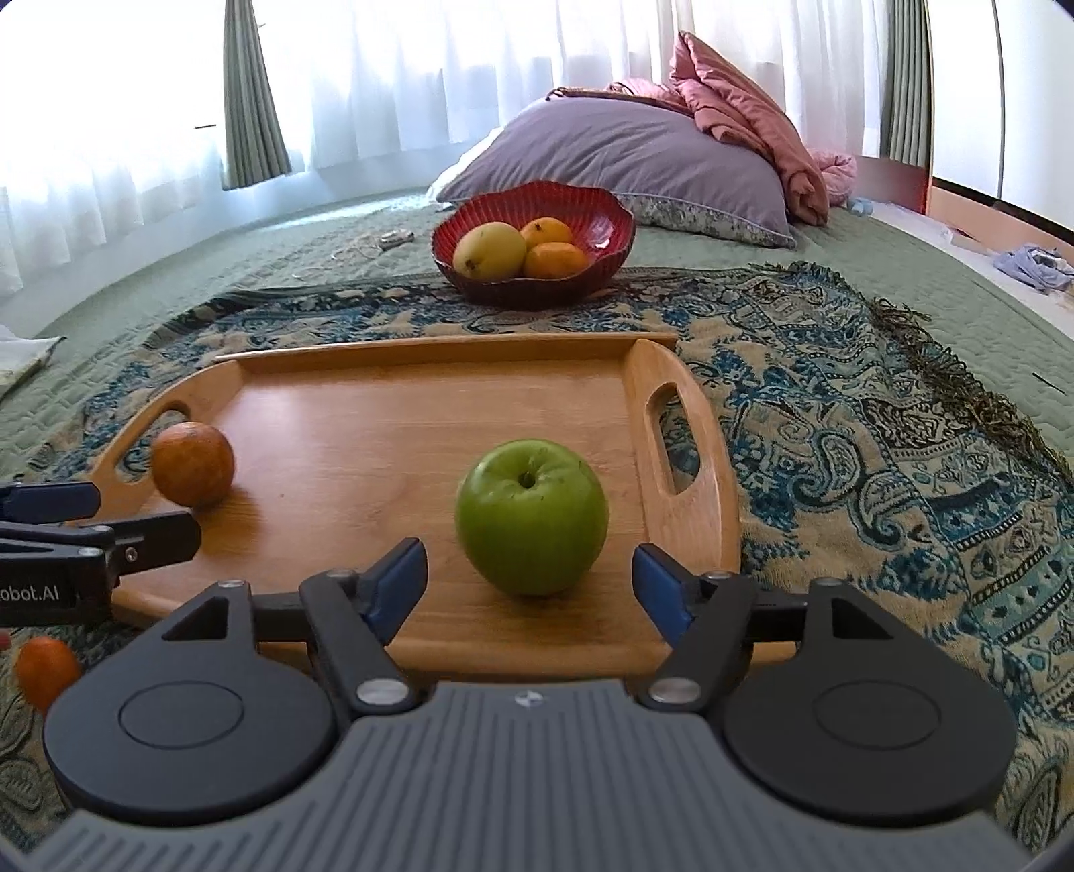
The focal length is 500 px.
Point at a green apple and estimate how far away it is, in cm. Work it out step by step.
Location: (532, 517)
Endpoints: (477, 462), (587, 571)
Span in pixels = sqrt((587 - 477)^2 + (571 - 462)^2) = 155 px
Physical span ≈ 5.6 cm
Depth = focal length * physical span / span in pixels = 500 * 5.6 / 155 = 18.1 cm
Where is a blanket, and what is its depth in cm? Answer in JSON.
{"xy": [873, 457], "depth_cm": 24.0}
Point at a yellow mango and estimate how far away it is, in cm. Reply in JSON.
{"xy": [489, 252], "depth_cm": 46.3}
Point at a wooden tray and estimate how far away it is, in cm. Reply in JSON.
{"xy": [376, 403], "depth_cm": 32.2}
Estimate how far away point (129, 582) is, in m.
0.192
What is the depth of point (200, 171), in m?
1.228
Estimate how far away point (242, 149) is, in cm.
127.4
